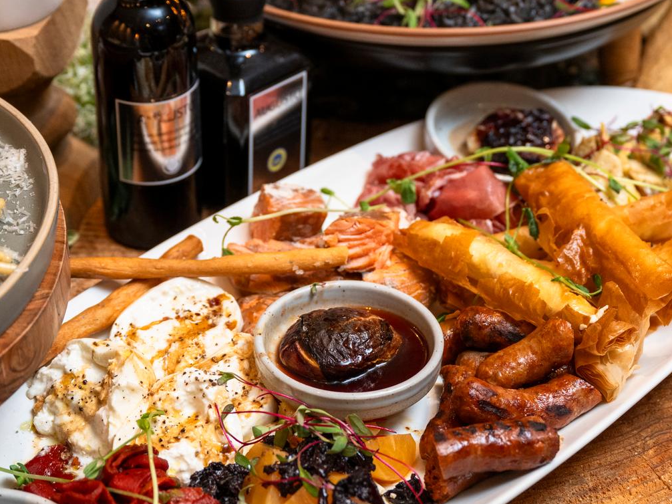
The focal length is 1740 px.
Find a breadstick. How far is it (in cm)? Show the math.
Location: (213, 265)
Edges: (69, 269), (347, 259)
Apparent size = sqrt((347 - 69)**2 + (269 - 259)**2) = 278 px
Actual size ~ 13.0 cm
Distance from the camera = focal length * actual size / apparent size = 1740 * 13.0 / 278 = 81.4 cm
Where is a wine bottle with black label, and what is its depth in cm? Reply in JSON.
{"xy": [145, 45], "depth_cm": 80.9}
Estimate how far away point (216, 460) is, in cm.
74.2
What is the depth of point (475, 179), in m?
0.881
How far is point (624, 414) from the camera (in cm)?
80.5
